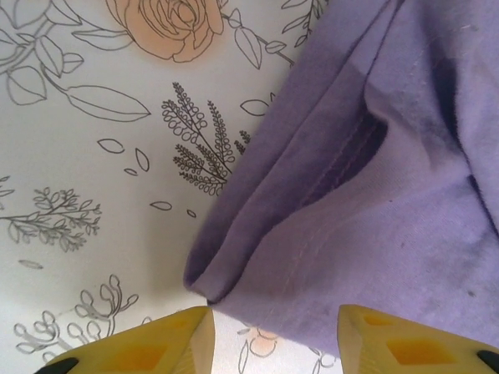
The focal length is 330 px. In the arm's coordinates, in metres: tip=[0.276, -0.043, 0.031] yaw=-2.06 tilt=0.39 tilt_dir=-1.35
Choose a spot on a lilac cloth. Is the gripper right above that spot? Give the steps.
Lilac cloth: at (379, 192)
Going straight down, the gripper lands at: (265, 300)
Offset right in the image ≈ 0.039 m
Offset up in the image ≈ 0.033 m
Image right, in the arm's axes = (cos(yaw), sin(yaw)) = (cos(-2.06), sin(-2.06)) = (-0.470, -0.883)
Image up, in the arm's axes = (-sin(yaw), cos(yaw)) = (0.883, -0.470)
Move = offset right × image right + offset up × image up = 0.039 × (-0.470, -0.883) + 0.033 × (0.883, -0.470) = (0.011, -0.050) m
New position = tip + move = (0.276, -0.043) + (0.011, -0.050) = (0.287, -0.093) m
Distance to move = √(0.011² + (-0.050)²) = 0.051 m
Lined up (within 0.02 m)? 0.051 ≥ 0.02, so no
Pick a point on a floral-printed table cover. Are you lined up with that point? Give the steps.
Floral-printed table cover: at (134, 100)
Going straight down, the gripper lands at: (265, 300)
Offset right in the image ≈ -0.033 m
Offset up in the image ≈ 0.063 m
Image right, in the arm's axes = (cos(yaw), sin(yaw)) = (cos(-2.06), sin(-2.06)) = (-0.470, -0.883)
Image up, in the arm's axes = (-sin(yaw), cos(yaw)) = (0.883, -0.470)
Move = offset right × image right + offset up × image up = -0.033 × (-0.470, -0.883) + 0.063 × (0.883, -0.470) = (0.071, 0.000) m
New position = tip + move = (0.276, -0.043) + (0.071, 0.000) = (0.347, -0.043) m
Distance to move = √(0.071² + 0.000²) = 0.071 m
Lined up (within 0.02 m)? 0.071 ≥ 0.02, so no
